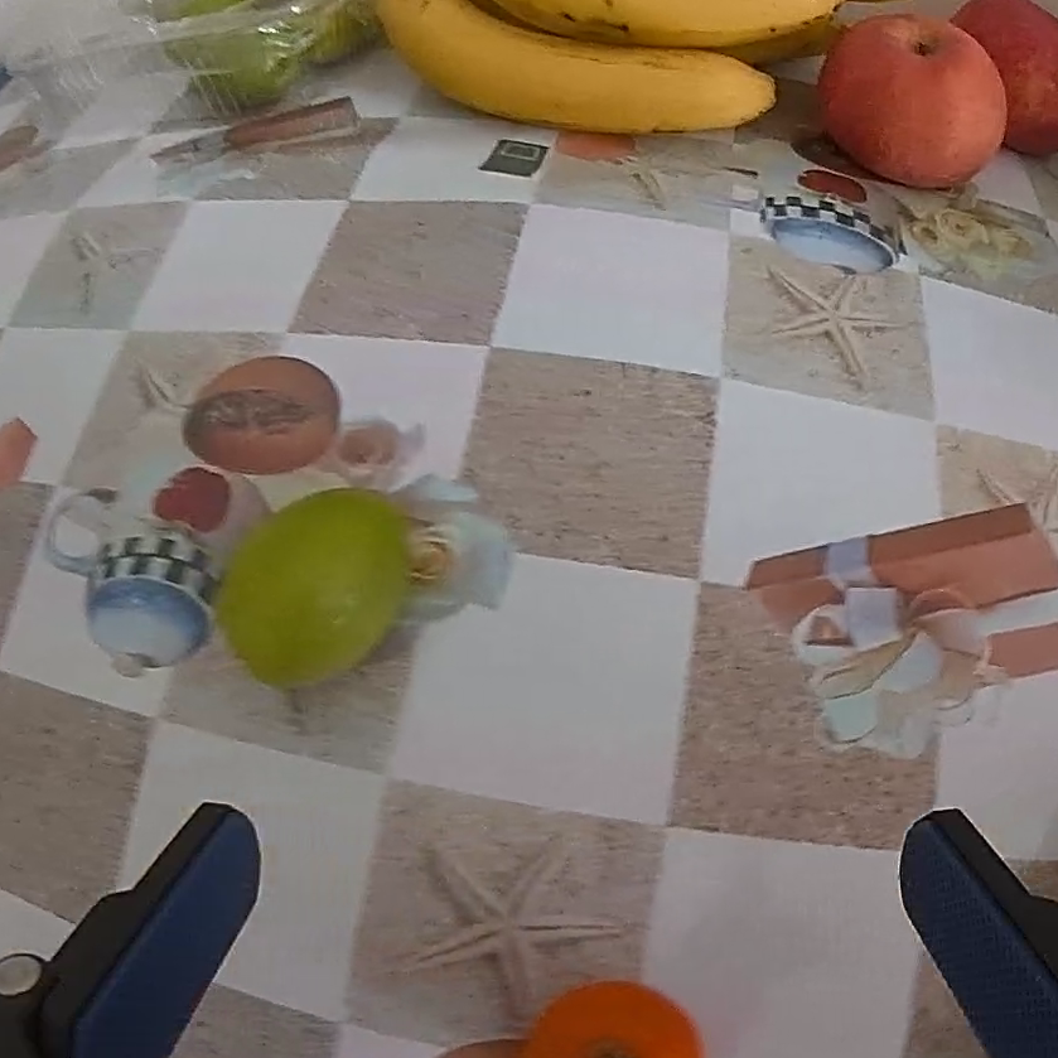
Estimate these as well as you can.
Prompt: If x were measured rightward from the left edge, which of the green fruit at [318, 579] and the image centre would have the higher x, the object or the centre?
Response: the centre

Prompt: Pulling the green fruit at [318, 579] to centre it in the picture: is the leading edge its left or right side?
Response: right

